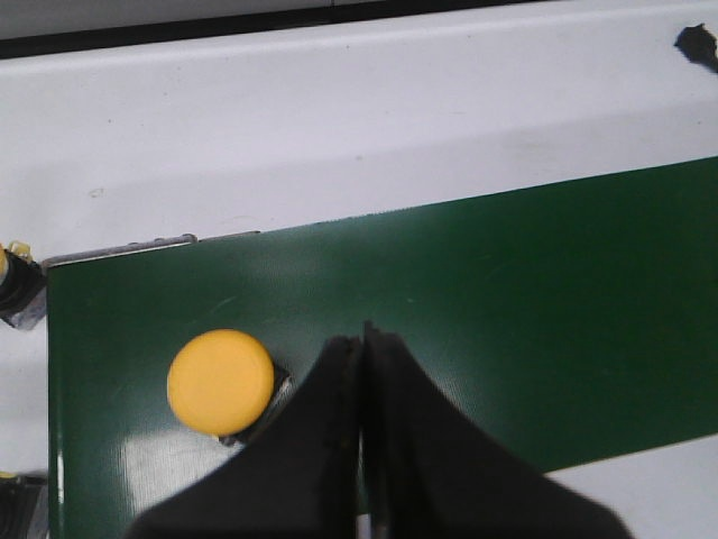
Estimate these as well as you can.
Operator: Work out how far the white table seen at x=336, y=145 is from the camera's viewpoint. Measure in cm. Reply in plain English.
Robot: I'd say 39 centimetres.
Operator: What's the camera depth reading for the green belt seen at x=539, y=314 in cm? Reply in plain English.
Robot: Close to 29 centimetres.
Operator: Is the spot at x=121, y=503 nearer than 51 centimetres to the camera or not? (yes/no)
Robot: Yes.
Operator: Which is nearest the camera out of the spot at x=568, y=58 and the spot at x=162, y=305? Reply in plain English.
Robot: the spot at x=162, y=305
Operator: Distance from camera to the spot at x=659, y=195: does it exceed 60 centimetres? (yes/no)
Robot: No.
